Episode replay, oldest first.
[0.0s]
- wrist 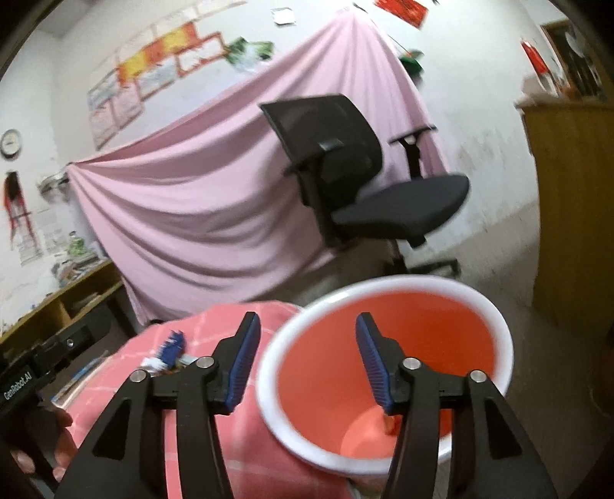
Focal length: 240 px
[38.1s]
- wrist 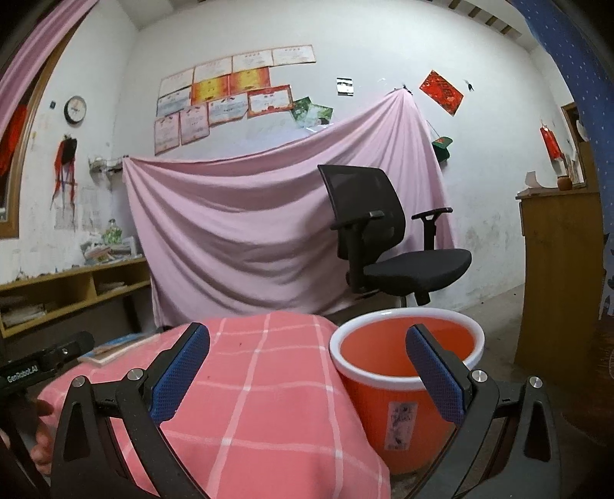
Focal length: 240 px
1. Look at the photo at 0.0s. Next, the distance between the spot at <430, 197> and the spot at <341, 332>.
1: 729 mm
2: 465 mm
2
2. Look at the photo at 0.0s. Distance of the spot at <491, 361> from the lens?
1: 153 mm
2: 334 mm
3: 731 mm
1
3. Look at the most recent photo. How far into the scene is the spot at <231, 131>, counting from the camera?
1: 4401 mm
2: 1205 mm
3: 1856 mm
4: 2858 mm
2
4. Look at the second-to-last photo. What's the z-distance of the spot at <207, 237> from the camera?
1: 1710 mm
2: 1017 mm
2
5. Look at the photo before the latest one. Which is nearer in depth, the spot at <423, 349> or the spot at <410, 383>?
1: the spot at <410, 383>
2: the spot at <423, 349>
1
